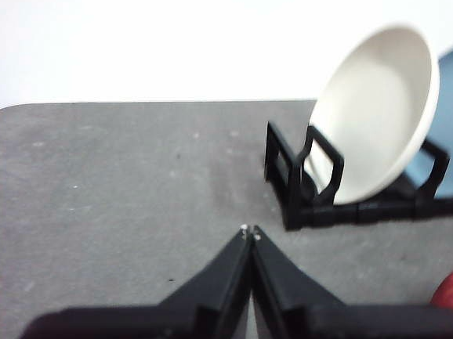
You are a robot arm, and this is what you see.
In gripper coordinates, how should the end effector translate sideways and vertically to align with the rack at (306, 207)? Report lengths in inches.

Go 2.3 inches to the right and 4.1 inches down.

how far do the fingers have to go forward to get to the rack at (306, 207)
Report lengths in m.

Around 0.227 metres to go.

